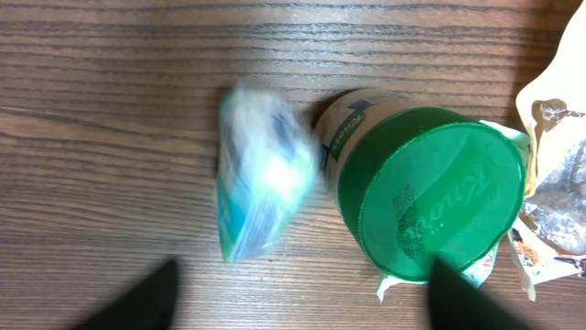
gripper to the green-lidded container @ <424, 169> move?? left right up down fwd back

About 4.4 centimeters right, 2.8 centimeters up and 1.8 centimeters forward.

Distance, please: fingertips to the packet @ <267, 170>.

5.3 centimeters, roughly.

